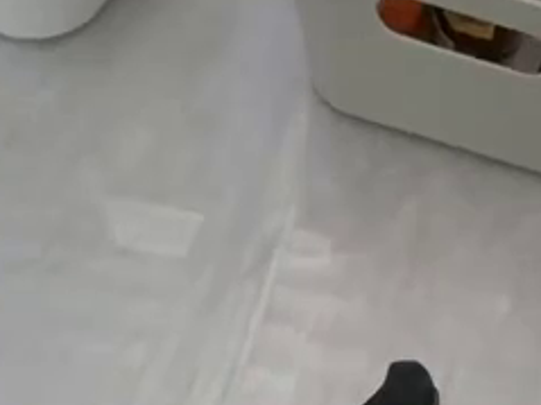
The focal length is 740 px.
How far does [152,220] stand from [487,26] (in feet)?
0.44

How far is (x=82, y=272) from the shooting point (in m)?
0.26

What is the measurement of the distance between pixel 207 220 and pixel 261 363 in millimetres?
58

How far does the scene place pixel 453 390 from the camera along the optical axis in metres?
0.23

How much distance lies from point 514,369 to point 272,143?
12.4 centimetres

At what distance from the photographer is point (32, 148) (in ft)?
0.97

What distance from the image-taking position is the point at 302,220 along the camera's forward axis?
0.27 meters

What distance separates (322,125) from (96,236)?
0.299 feet

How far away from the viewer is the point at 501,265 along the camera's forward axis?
0.819ft

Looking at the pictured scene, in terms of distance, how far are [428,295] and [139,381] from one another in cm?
9.7

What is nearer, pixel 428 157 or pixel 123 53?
pixel 428 157

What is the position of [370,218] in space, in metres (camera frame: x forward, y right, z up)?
(0.266, 0.036, -0.006)

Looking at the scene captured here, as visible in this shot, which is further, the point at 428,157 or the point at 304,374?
the point at 428,157

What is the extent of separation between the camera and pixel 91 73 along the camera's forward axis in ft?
1.03

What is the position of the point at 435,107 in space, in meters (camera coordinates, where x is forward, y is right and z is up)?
(0.264, 0.060, 0.035)

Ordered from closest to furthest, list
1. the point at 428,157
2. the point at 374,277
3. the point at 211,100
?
the point at 374,277
the point at 428,157
the point at 211,100

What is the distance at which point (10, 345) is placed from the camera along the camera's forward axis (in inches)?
9.88

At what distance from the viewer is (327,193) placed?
0.896ft

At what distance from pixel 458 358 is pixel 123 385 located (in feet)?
0.35

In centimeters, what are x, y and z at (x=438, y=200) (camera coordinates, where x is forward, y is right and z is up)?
(26.8, 6.2, 0.1)

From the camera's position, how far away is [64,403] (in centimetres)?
23.8

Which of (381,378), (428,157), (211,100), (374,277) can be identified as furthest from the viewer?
(211,100)

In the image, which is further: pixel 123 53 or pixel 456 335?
pixel 123 53
